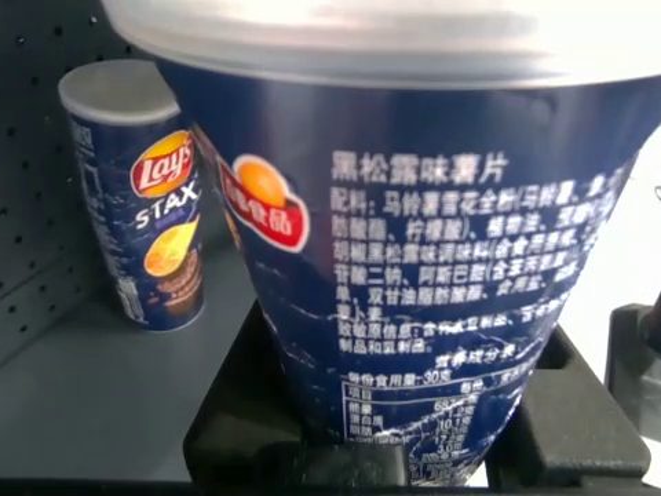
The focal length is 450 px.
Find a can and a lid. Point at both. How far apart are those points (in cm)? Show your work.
Can: at (139, 171), depth ≈ 27.5 cm
Lid: at (114, 91), depth ≈ 26.0 cm
Gap in the image plane ≈ 4.5 cm
Depth gap = 27.5 − 26.0 = 1.5 cm
Total distance = √(gap in the image plane² + depth gap²) = √(4.5² + 1.5²) = 4.7 cm
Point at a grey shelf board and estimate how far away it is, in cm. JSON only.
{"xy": [79, 414], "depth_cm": 31.8}
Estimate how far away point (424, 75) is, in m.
0.033
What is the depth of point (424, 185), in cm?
3.9
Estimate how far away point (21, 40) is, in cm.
26.7
